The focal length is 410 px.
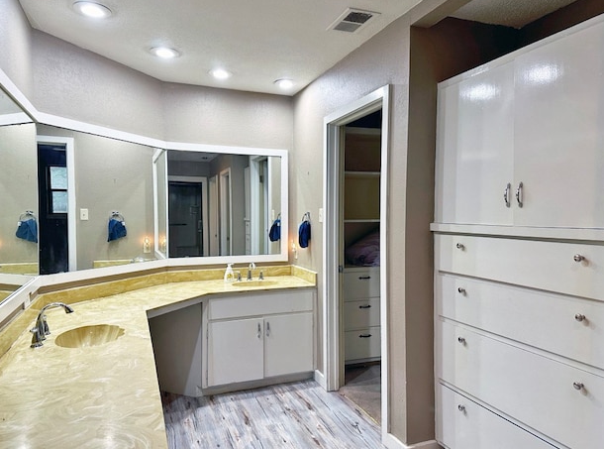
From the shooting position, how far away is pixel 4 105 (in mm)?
1703

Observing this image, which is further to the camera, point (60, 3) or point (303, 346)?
point (303, 346)

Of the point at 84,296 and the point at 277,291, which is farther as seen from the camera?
the point at 277,291

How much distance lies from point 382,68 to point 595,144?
1.19 meters

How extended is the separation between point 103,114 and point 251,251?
4.99 feet

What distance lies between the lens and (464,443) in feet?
6.66

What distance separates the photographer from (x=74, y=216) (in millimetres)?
2539

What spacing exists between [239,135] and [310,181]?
75 cm

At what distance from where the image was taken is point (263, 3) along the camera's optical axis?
1979 mm

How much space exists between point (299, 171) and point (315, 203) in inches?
16.5

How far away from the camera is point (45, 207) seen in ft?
7.67

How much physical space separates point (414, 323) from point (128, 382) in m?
1.42

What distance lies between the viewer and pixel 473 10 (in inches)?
80.6

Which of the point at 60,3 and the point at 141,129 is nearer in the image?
the point at 60,3

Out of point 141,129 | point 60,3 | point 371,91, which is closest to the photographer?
point 60,3

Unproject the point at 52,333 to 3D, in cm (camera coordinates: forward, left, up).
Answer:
(193, 118, -51)

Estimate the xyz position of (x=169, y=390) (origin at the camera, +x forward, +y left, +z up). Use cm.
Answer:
(302, 98, -122)

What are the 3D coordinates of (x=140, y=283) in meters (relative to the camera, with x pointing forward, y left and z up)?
(2.99, 1.19, -0.44)

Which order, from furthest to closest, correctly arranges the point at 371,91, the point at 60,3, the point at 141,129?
1. the point at 141,129
2. the point at 371,91
3. the point at 60,3

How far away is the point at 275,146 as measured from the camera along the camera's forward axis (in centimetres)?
354

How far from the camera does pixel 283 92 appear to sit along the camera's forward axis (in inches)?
136

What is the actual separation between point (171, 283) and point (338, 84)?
6.39ft

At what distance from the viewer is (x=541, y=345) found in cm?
166
